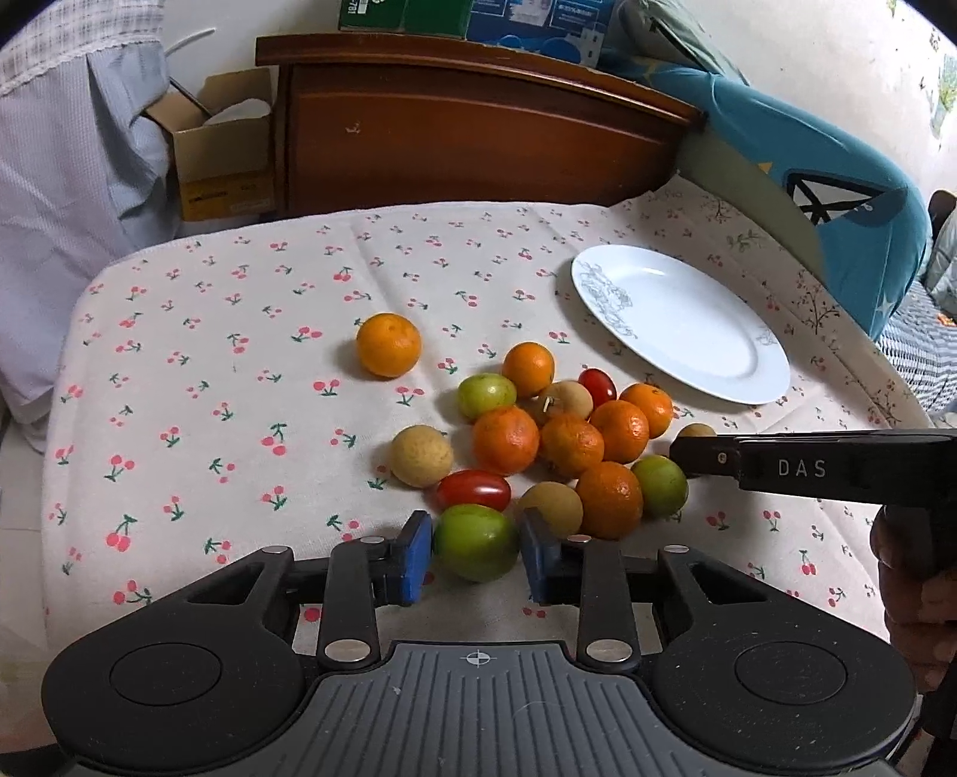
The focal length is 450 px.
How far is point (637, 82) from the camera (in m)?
0.492
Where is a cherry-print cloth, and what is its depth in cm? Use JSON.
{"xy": [221, 424], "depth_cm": 19.3}
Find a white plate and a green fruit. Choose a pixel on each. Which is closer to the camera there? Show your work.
White plate: pixel (673, 314), depth ~ 34.6 cm
Green fruit: pixel (477, 541), depth ~ 15.5 cm
Comparison: 15.5 < 34.6
Closer: green fruit
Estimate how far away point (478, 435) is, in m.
0.200
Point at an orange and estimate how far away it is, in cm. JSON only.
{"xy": [609, 492], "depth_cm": 17.8}
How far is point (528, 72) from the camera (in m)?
0.333
